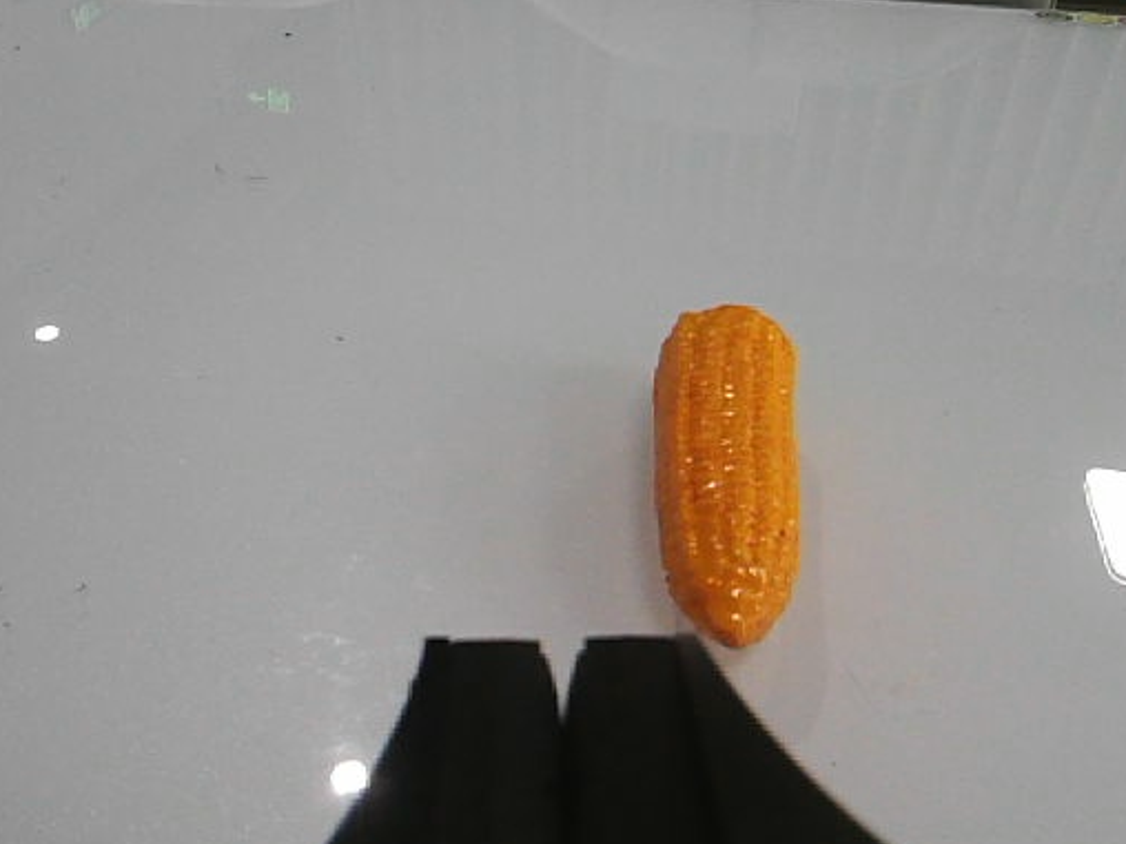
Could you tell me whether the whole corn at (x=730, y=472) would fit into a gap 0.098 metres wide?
Yes
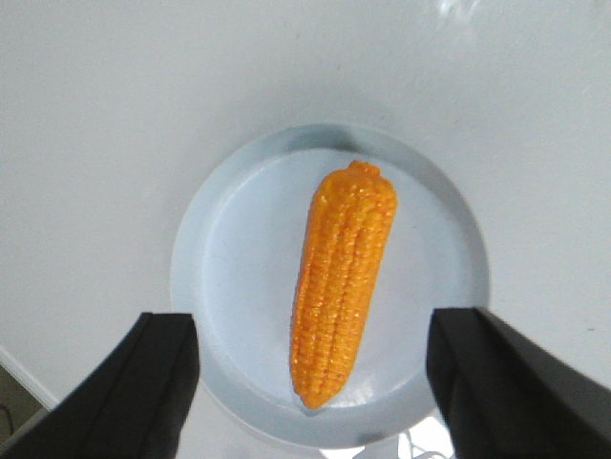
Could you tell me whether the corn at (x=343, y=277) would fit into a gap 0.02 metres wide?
No
